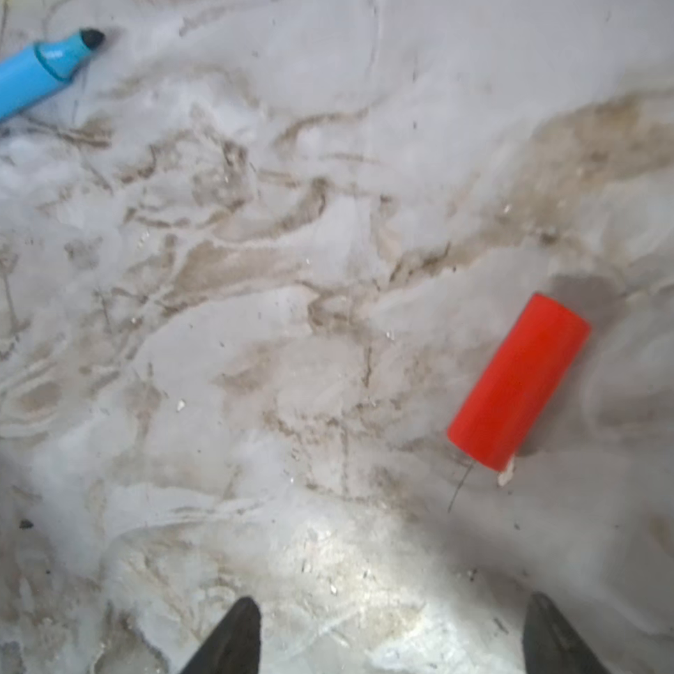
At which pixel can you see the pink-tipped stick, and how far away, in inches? Not in view.
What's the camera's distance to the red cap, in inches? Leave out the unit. 4.3
